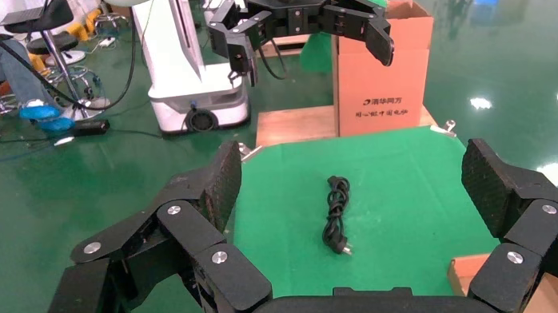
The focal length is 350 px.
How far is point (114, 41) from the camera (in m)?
3.487
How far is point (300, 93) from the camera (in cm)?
242.1
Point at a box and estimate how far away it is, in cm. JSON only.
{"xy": [377, 89], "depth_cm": 148.3}
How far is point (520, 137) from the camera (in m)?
1.877
